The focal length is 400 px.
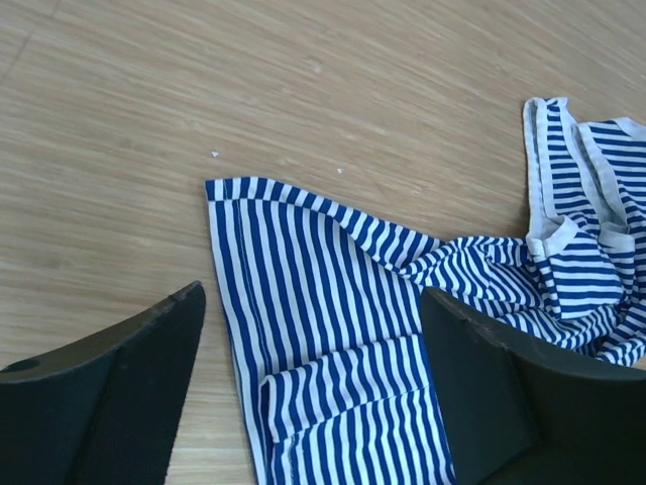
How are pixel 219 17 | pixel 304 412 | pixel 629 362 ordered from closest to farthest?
pixel 304 412, pixel 219 17, pixel 629 362

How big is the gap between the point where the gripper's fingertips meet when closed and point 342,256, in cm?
10.6

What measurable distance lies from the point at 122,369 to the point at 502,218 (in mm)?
311

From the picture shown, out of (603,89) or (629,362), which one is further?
(603,89)

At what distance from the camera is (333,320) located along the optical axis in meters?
0.244

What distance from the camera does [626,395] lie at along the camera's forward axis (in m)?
0.049

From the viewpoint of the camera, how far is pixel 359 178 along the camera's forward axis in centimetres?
27.0

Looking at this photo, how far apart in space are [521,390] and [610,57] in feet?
1.696

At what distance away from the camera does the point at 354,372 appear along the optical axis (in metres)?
0.239

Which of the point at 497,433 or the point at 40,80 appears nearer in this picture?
the point at 497,433

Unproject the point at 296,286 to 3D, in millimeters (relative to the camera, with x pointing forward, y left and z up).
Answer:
(238, 17, -25)

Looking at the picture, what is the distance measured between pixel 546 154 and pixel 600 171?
0.180 ft

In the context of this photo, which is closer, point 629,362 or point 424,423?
point 424,423

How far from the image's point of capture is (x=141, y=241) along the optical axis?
0.676ft

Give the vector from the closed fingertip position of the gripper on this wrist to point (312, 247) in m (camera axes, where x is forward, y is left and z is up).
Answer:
(0.097, 0.004, 0.017)

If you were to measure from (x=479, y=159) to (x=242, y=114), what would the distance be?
19.5 centimetres

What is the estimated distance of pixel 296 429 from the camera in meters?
0.216

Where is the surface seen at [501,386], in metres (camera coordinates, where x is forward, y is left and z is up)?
(0.079, -0.036, -0.029)

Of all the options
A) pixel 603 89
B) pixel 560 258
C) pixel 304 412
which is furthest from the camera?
pixel 603 89

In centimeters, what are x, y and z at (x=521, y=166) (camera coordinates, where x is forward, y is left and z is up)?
(34.4, -17.2, 6.8)

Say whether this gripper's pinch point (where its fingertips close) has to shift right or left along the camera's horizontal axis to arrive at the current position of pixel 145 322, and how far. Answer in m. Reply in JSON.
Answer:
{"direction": "left", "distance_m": 0.043}

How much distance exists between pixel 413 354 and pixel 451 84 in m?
0.217

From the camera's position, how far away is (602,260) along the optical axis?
0.311 meters

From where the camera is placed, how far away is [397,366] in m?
0.251

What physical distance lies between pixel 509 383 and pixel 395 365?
182 millimetres

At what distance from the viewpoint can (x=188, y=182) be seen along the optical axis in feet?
0.724

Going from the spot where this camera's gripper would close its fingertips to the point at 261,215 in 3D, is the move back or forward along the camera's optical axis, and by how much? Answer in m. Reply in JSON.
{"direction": "forward", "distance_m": 0.083}
